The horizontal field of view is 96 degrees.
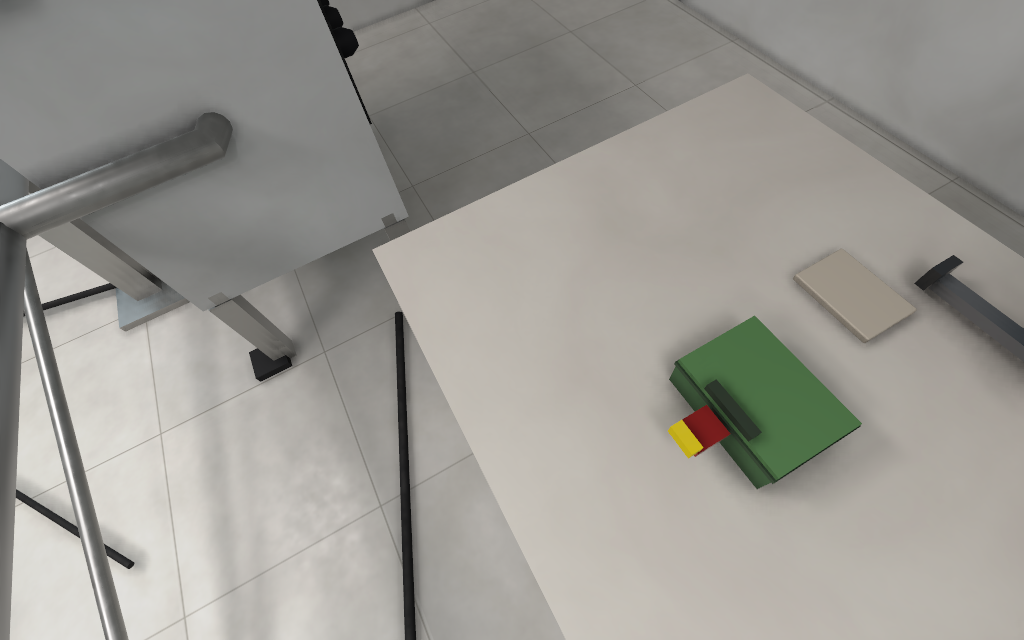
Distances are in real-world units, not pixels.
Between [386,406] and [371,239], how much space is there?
0.753 meters

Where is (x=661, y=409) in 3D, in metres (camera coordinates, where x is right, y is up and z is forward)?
(0.216, -0.130, 0.668)

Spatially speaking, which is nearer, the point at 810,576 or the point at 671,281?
the point at 810,576

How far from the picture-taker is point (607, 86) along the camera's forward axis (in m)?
2.278

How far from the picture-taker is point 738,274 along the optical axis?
767 millimetres

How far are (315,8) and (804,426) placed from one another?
44.37 inches

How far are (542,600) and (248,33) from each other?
1477 mm

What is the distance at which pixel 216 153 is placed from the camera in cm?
96.8

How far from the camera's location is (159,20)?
2.714 ft

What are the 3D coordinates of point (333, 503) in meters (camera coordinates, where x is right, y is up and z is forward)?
(-0.546, -0.562, 1.412)

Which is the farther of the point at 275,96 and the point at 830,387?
the point at 275,96

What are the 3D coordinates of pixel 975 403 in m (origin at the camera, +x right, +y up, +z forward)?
(0.632, -0.114, 0.629)

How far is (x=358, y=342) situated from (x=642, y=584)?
1.358 metres

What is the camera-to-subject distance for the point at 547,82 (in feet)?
7.685

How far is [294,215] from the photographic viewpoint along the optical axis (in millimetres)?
1256

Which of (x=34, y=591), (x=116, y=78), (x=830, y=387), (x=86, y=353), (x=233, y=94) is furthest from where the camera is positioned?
(x=86, y=353)

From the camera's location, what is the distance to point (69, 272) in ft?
6.606

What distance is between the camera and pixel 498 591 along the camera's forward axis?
125.2cm

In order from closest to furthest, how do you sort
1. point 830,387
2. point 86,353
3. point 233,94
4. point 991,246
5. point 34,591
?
1. point 830,387
2. point 991,246
3. point 233,94
4. point 34,591
5. point 86,353

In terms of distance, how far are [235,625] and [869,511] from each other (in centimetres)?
152.3

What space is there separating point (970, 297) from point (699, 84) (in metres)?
1.916

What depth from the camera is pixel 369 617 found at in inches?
49.31
